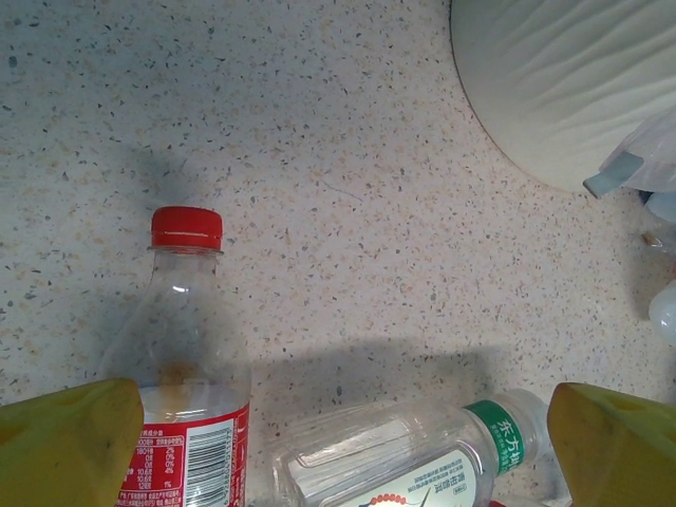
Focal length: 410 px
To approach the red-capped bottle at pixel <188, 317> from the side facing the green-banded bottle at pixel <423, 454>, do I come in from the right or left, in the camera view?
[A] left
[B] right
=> B
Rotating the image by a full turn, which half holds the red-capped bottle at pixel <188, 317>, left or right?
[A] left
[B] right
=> A
